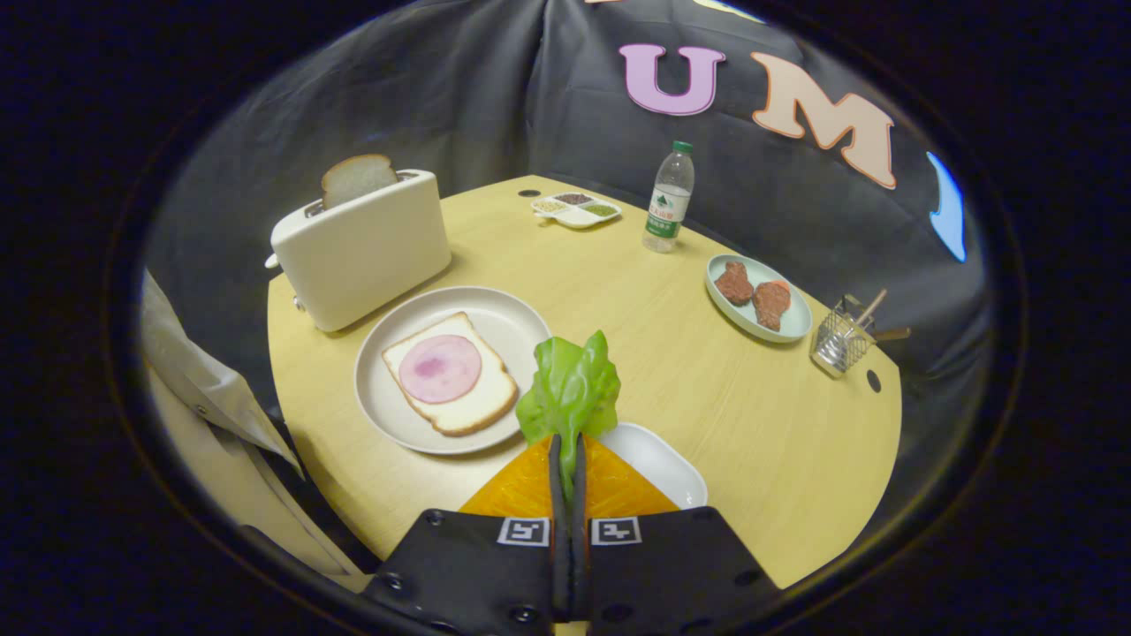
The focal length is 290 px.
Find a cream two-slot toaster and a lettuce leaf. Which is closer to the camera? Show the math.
Cream two-slot toaster: pixel (359, 250), depth ≈ 24.7 cm
Lettuce leaf: pixel (567, 403), depth ≈ 14.4 cm
Comparison: 14.4 < 24.7
Closer to the camera: lettuce leaf
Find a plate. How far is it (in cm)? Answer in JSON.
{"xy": [508, 323], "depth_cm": 31.3}
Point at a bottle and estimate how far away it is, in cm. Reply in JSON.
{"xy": [677, 170], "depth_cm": 35.5}
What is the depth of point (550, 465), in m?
0.106
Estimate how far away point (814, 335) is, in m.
0.350
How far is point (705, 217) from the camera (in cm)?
62.3
